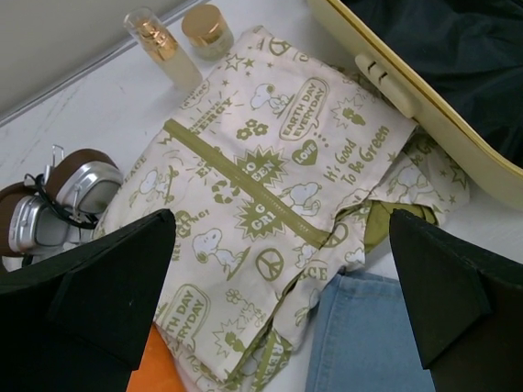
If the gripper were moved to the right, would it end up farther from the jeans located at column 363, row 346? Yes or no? No.
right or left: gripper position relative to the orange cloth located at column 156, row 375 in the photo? right
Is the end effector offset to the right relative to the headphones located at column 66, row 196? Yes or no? Yes.
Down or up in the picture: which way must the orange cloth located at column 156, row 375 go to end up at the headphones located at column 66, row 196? up
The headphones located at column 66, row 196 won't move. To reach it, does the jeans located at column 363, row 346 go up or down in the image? up
